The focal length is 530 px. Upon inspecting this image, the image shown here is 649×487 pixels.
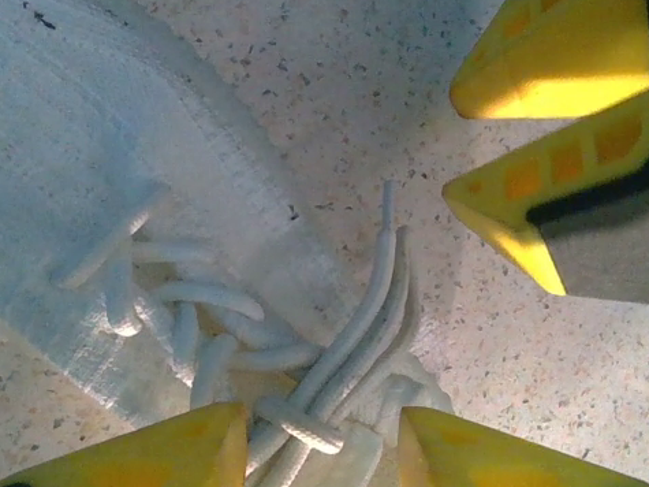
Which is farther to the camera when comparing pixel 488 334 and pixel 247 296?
pixel 488 334

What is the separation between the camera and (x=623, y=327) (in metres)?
0.246

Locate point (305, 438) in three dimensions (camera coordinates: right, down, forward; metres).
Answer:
(-0.004, 0.040, 0.109)

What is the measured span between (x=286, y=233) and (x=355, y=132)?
5.9cm

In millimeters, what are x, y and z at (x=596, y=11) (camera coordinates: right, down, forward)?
(73, -62, 142)

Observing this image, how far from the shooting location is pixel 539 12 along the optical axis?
15.3 cm

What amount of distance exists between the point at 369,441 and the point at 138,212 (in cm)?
7.3

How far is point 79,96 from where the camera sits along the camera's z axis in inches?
5.11

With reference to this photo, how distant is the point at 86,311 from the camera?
0.379 ft

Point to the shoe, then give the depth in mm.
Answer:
(55, 144), 130 mm

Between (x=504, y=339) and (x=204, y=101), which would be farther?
(x=504, y=339)

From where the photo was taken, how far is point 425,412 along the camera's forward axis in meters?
0.085

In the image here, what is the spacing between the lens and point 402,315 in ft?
0.422

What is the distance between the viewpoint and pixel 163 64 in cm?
13.6

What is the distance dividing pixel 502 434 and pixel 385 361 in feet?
0.148

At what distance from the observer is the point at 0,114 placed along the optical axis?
0.126 meters

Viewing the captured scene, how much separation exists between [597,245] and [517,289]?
104 millimetres

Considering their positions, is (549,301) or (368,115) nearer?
(368,115)
